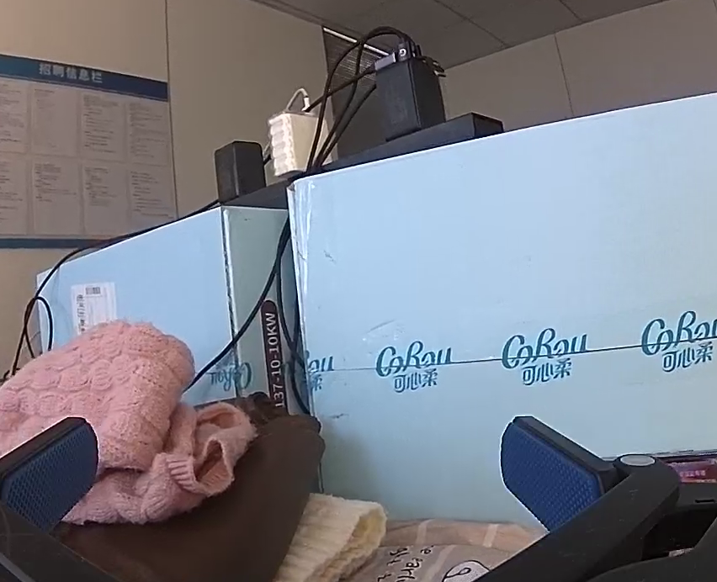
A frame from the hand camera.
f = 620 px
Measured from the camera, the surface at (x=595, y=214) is 13.7 inches away.
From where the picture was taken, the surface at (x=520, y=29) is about 154.8 inches away.
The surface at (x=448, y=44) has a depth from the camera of 161.4 inches.
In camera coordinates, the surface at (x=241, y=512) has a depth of 12.7 inches.
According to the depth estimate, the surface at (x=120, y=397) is 13.6 inches from the camera.
